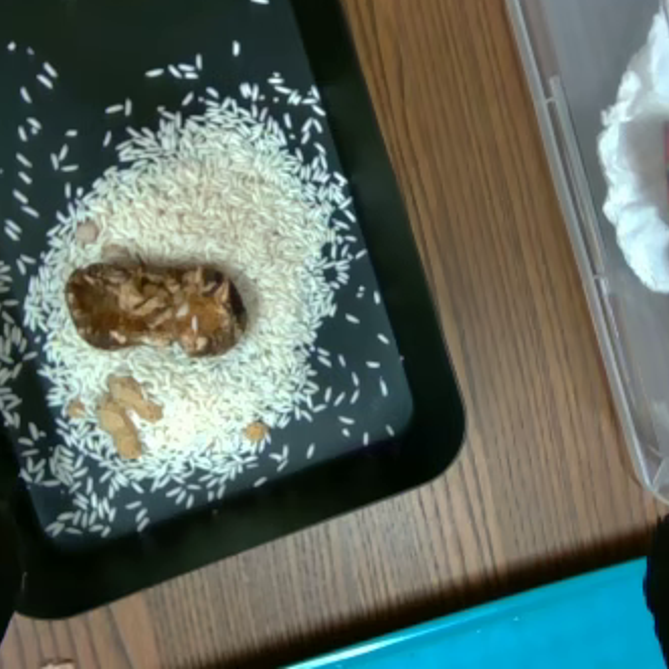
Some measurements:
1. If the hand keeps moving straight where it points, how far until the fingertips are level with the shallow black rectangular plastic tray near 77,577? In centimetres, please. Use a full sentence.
Only counting the approach direction, the shallow black rectangular plastic tray near 77,577 is forward of the fingertip plane by 11.9 centimetres.
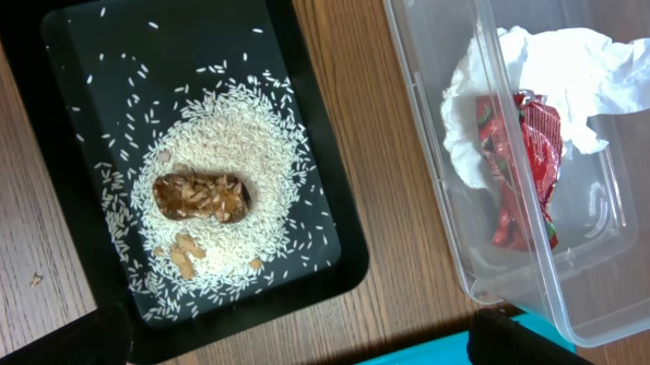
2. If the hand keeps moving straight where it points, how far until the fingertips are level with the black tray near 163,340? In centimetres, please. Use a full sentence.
Only counting the approach direction, the black tray near 163,340 is forward of the fingertip plane by 12.1 centimetres.
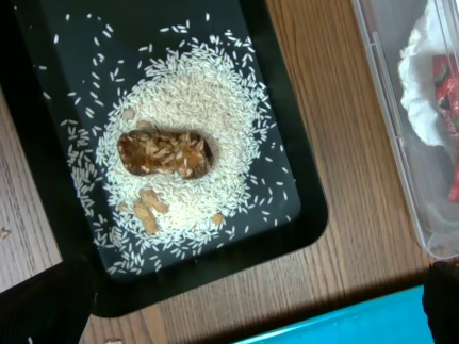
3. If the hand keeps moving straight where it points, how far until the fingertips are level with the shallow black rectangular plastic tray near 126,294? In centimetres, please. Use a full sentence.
Only counting the approach direction, the shallow black rectangular plastic tray near 126,294 is forward of the fingertip plane by 12.0 centimetres.
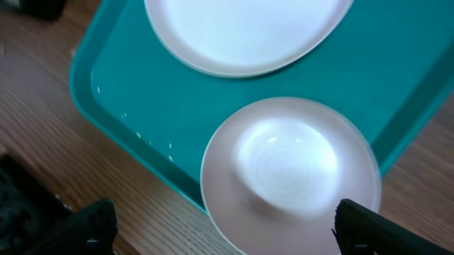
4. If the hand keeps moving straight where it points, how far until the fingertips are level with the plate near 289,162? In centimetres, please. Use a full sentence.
Only counting the approach direction, the plate near 289,162 is forward of the fingertip plane by 9.9 centimetres.
